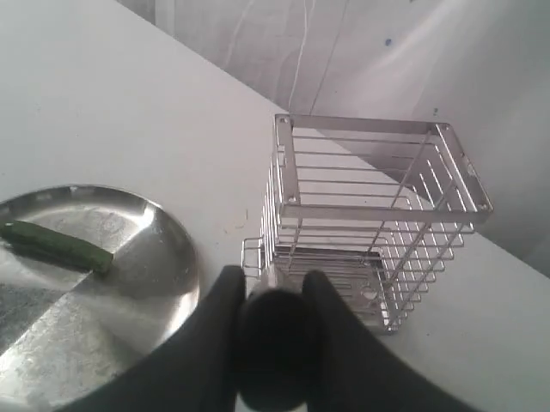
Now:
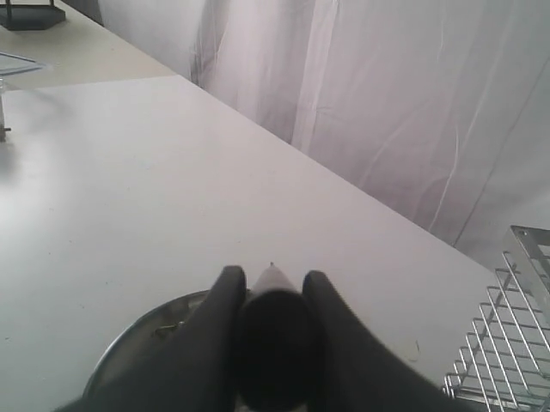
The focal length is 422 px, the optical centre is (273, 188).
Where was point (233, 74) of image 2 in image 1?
out of view
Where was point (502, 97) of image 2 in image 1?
out of view
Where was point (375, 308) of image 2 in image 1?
[213, 186]
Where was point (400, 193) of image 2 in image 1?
[263, 66]
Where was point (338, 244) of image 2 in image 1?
[186, 127]
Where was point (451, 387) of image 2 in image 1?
[268, 245]
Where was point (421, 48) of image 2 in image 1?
out of view
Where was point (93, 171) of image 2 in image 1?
out of view
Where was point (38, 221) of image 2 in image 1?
out of view
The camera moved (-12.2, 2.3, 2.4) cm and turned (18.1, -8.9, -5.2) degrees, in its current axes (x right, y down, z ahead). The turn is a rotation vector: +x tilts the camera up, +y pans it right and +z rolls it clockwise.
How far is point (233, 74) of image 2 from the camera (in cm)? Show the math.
Same point in image 1: out of view, so can't triangulate
Estimated depth ~ 113.5 cm
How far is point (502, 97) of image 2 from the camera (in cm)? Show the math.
Same point in image 1: out of view, so can't triangulate
Estimated depth ~ 62.3 cm
